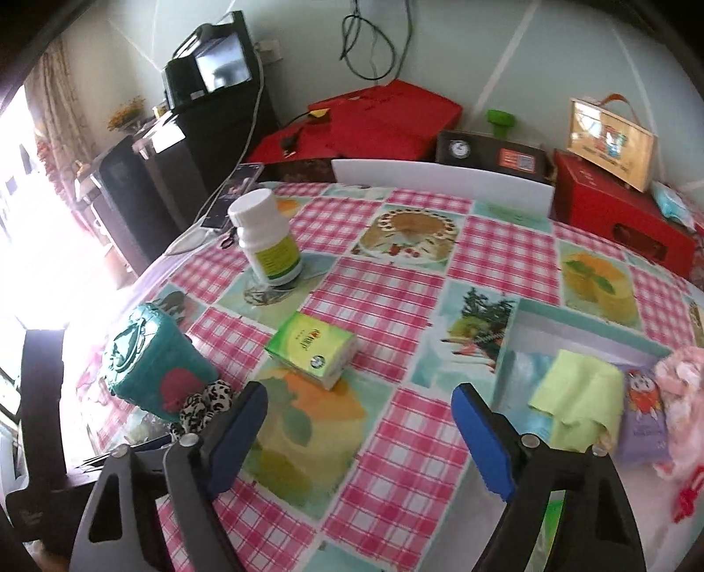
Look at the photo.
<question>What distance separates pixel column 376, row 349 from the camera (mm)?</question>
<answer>226 millimetres</answer>
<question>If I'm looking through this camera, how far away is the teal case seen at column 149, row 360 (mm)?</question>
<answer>156 millimetres</answer>
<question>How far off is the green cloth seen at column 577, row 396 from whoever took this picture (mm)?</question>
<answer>113 millimetres</answer>
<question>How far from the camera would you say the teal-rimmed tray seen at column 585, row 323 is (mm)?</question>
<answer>170 millimetres</answer>
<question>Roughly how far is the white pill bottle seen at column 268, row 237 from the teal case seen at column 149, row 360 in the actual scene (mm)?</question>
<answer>164 millimetres</answer>
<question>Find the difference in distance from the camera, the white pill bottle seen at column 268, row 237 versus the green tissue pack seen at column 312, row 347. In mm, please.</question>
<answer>51 millimetres</answer>
